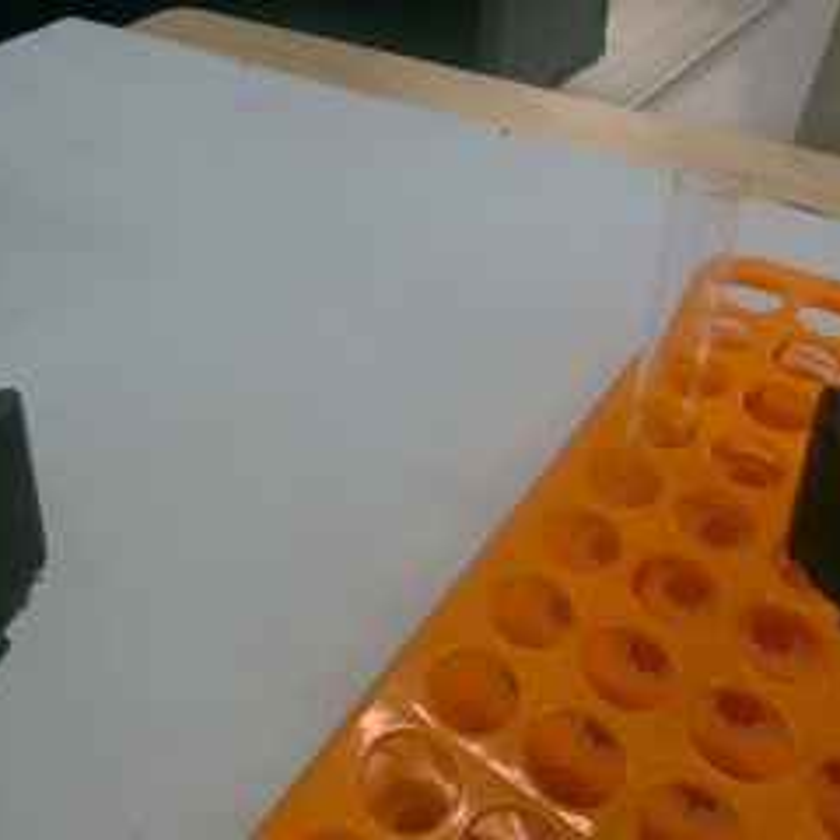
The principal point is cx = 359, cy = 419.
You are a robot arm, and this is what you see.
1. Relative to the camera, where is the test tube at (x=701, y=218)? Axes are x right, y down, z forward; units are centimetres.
(7.1, -4.1, 15.7)
